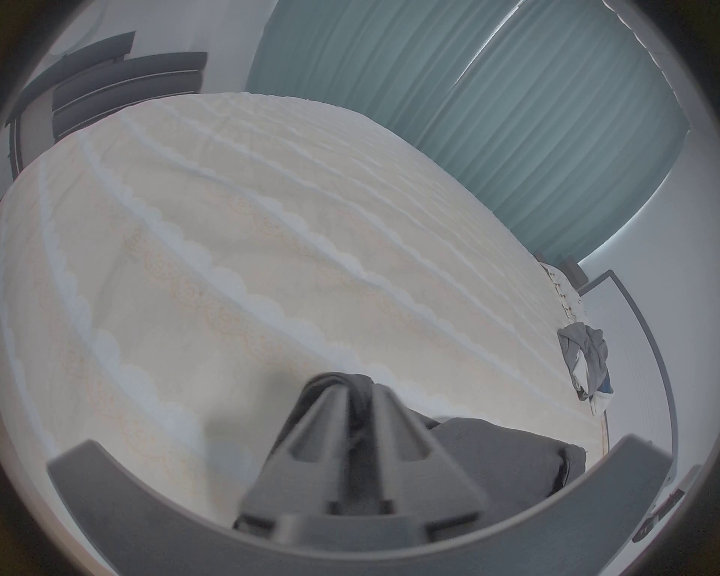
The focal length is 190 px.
Input: How far is point (474,267) from where the picture was taken?
Output: Approximately 0.298 metres
Input: Please tell me whether point (370,350) or point (385,166) is farther from the camera.
Output: Point (385,166)
Input: What's the distance between point (370,350) and point (459,333)?
Output: Approximately 0.111 metres
Input: am i right that point (303,126) is further from camera than point (235,192)
Reply YES or NO.
Output: YES
Input: What's the depth to point (459,333)?
Output: Approximately 0.185 metres
Input: How far into the scene is point (253,198), counting from the camera?
Output: Approximately 0.150 metres
